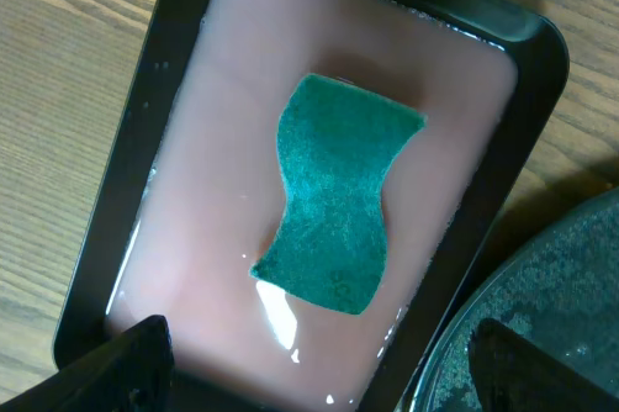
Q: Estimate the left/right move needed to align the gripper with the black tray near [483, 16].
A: Right 0.080m
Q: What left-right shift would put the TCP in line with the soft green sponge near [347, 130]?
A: Right 0.013m
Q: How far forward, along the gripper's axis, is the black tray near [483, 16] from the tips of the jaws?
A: 0.142m
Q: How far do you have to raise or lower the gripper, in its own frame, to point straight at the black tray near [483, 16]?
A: Up 0.066m
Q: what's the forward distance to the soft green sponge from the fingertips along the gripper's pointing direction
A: 0.123m
